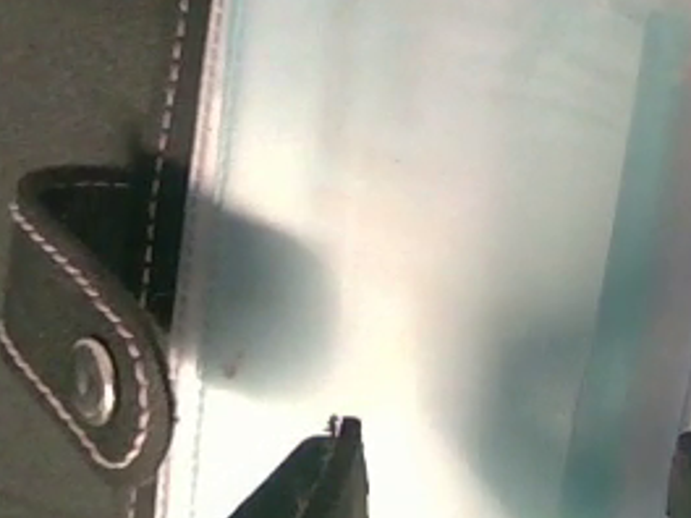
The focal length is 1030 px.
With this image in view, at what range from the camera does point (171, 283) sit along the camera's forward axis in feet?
0.461

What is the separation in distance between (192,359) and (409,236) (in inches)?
1.56

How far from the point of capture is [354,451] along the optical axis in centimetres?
9.5

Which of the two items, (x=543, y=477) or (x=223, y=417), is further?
(x=223, y=417)

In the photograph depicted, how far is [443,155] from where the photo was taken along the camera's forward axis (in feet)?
0.346

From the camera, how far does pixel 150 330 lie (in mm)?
115

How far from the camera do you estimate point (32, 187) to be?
13.2 centimetres

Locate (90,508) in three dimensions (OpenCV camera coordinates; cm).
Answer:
(-3.7, 3.6, 16.3)

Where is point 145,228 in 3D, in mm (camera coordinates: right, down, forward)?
(-26, -4, 142)

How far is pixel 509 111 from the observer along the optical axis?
10.0cm

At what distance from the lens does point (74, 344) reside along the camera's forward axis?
0.122 metres

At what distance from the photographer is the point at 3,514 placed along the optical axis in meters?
0.175

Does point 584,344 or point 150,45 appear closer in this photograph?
point 584,344

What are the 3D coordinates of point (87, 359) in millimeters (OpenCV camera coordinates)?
(-28, 11, 120)

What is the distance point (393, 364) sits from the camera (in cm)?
11.5

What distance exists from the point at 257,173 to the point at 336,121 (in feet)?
0.046

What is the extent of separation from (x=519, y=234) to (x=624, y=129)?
0.016m

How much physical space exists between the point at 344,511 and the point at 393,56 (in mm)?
46

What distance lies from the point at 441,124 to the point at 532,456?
35mm

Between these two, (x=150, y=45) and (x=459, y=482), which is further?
(x=150, y=45)
